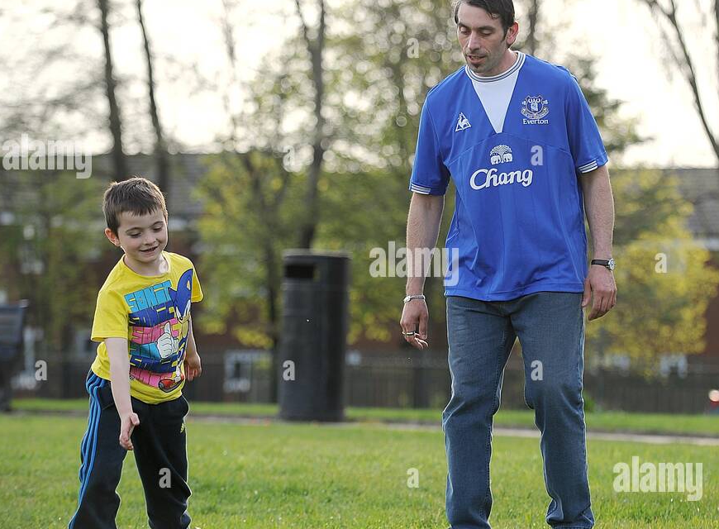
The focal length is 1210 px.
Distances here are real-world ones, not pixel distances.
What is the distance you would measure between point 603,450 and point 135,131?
17665 mm

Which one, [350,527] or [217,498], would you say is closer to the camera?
[350,527]

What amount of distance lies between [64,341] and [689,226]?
73.9 ft

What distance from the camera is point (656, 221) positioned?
87.4ft

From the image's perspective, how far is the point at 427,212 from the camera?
5.38 meters

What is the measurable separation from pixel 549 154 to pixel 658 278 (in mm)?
34411

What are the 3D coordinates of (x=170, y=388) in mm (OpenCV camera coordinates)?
(-810, 531, 5207)

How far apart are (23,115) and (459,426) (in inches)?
813

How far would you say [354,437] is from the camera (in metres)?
11.2

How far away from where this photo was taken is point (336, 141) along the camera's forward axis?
26.9 meters

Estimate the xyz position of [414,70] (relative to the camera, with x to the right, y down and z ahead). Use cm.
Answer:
(119, -418, 2616)

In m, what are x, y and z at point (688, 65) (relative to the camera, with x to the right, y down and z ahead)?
(7.50, -4.53, 27.33)

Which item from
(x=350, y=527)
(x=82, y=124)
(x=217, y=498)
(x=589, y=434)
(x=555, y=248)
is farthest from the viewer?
(x=82, y=124)

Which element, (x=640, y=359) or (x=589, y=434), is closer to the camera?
(x=589, y=434)

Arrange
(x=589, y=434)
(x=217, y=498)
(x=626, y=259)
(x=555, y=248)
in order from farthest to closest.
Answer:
1. (x=626, y=259)
2. (x=589, y=434)
3. (x=217, y=498)
4. (x=555, y=248)

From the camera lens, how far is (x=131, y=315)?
5.08m

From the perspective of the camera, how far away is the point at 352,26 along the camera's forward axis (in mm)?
26822

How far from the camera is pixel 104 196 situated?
508cm

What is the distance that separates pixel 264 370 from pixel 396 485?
2296 cm

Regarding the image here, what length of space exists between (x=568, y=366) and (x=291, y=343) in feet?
30.2

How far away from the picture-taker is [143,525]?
628cm

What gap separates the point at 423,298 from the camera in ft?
17.4

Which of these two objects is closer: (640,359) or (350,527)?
(350,527)
